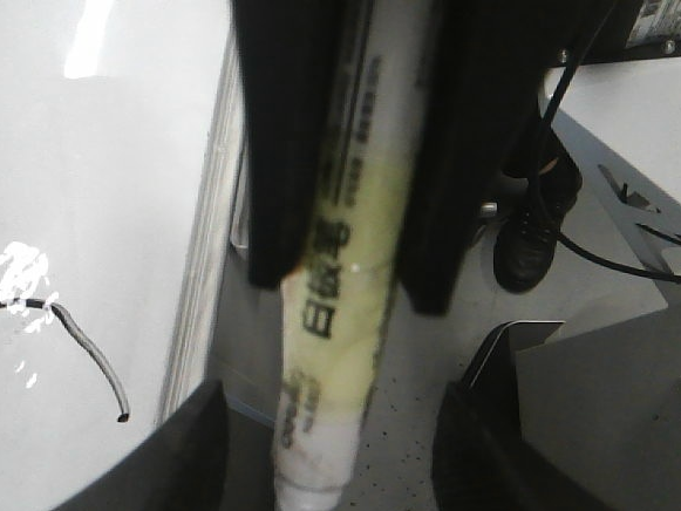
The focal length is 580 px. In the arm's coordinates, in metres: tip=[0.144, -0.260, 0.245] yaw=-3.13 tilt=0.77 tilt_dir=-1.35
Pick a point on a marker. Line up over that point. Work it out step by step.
Marker: pixel (338, 292)
Going straight down, the gripper lands at: (330, 422)
Error right in the picture ≈ 0.007 m
Error up in the picture ≈ 0.014 m
Picture right, in the arm's axes = (cos(yaw), sin(yaw)) = (cos(-3.13), sin(-3.13)) = (-1.000, -0.012)
Picture up, in the arm's axes = (-sin(yaw), cos(yaw)) = (0.012, -1.000)
Move = error right × picture right + error up × picture up = 0.007 × (-1.000, -0.012) + 0.014 × (0.012, -1.000) = (-0.007, -0.014) m
Goal = tip + move = (0.144, -0.260) + (-0.007, -0.014) = (0.137, -0.274) m
Length of the move = √((-0.007)² + (-0.014)²) = 0.016 m
Lined up to begin with (within 0.02 m)? 0.016 < 0.02, so yes
